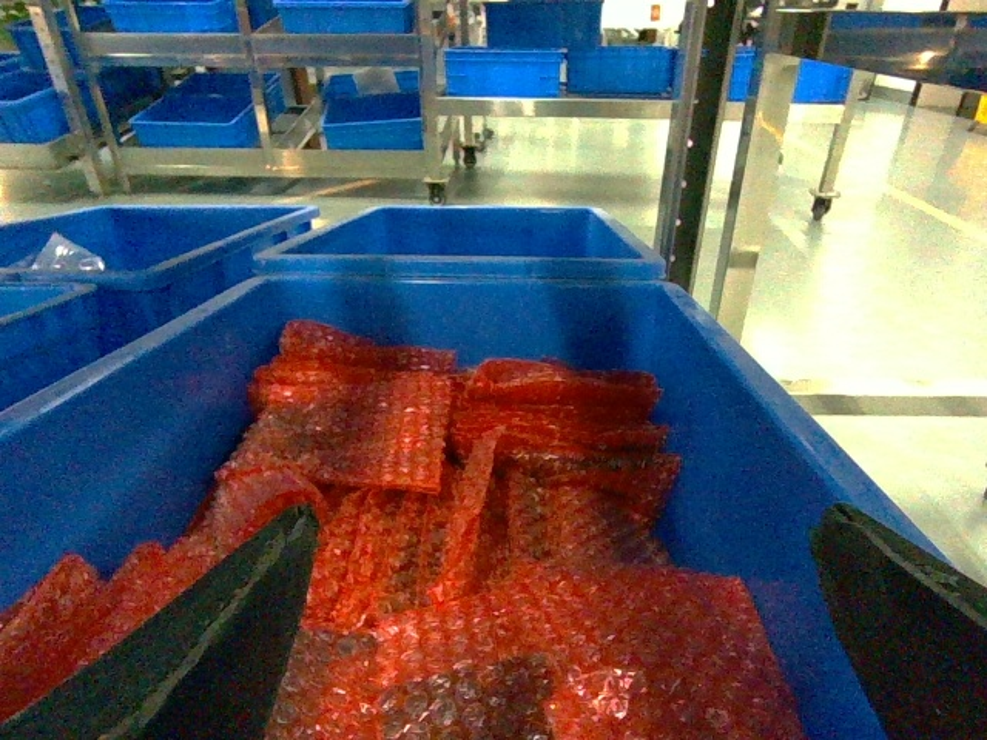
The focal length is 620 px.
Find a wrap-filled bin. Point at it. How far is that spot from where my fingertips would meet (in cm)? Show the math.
Where the fingertips would meet: at (558, 524), depth: about 10.1 cm
Wrap-filled bin: at (395, 239), depth: about 93.1 cm
Forward = object depth - fingertip depth = 93.1 - 10.1 = 83.0 cm
Right of the fingertips: about -17.1 cm
Down from the fingertips: about -24.1 cm
Distance = sqrt(forward^2 + right^2 + down^2) = sqrt(83.0^2 + (-17.1)^2 + (-24.1)^2) = 88.1 cm
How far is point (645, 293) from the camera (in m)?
0.51
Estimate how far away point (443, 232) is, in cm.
93.7
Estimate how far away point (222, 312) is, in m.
0.42
